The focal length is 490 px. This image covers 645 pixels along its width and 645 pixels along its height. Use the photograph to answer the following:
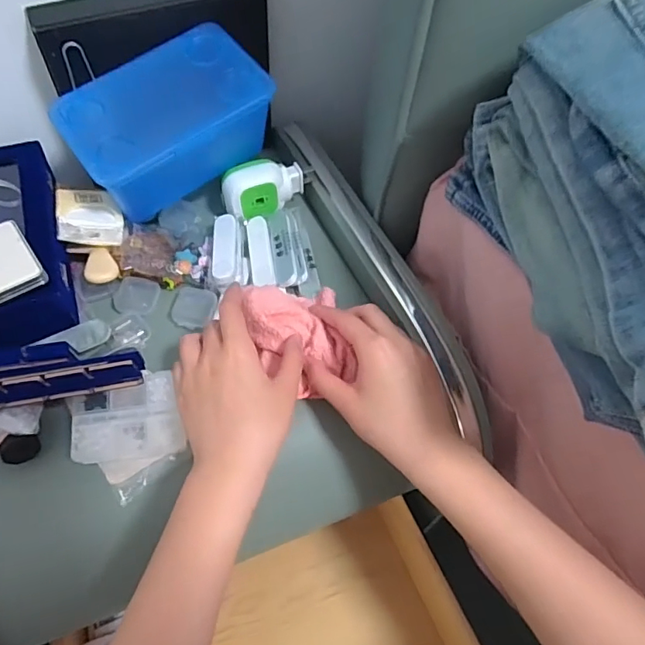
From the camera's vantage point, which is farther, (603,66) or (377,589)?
(377,589)

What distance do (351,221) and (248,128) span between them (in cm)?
12.7

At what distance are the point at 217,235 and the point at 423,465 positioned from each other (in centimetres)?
26.8

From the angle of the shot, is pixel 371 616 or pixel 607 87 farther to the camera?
pixel 371 616

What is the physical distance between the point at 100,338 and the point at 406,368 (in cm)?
23.6

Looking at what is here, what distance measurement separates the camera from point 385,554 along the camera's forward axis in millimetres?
499

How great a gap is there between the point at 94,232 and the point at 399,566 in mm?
433

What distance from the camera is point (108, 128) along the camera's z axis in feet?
1.262

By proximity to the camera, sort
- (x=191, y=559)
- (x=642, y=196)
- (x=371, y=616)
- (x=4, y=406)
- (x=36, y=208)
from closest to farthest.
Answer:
1. (x=642, y=196)
2. (x=191, y=559)
3. (x=4, y=406)
4. (x=36, y=208)
5. (x=371, y=616)

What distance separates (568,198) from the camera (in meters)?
0.272

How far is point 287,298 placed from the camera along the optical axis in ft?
1.282

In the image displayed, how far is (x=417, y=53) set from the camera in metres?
0.350

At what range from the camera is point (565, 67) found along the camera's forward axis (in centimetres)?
27.5

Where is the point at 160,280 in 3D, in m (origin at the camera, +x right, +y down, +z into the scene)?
(-0.145, -0.037, 0.424)

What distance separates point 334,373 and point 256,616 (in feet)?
0.894

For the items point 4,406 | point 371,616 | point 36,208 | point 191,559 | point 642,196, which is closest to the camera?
point 642,196

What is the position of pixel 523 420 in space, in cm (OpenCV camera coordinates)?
(15.9, 8.0, 40.8)

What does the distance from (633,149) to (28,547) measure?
0.439 metres

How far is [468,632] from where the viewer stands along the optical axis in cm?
41.5

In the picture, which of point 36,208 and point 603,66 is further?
point 36,208

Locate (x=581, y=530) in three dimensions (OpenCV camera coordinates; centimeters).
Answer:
(18.9, 15.4, 37.4)

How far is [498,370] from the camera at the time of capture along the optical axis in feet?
1.363

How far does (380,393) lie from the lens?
1.081 feet
